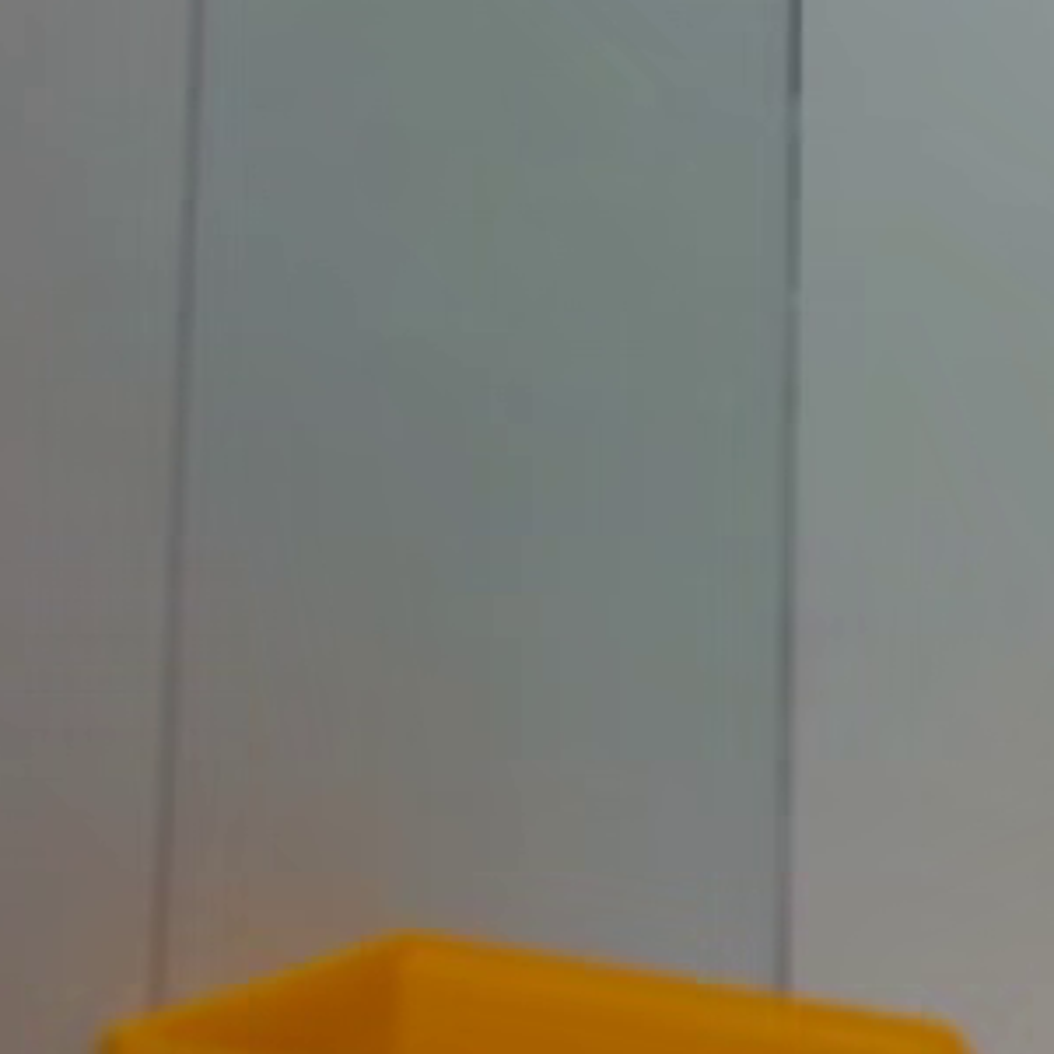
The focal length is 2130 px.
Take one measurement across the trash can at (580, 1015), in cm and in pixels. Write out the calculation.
True size ≈ 19.6 cm
Endpoints: (159, 1015), (877, 1015)
Size in pixels = 877 - 159 = 718 px
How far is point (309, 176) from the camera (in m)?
0.642
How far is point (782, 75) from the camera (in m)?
0.924
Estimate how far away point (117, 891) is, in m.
0.563
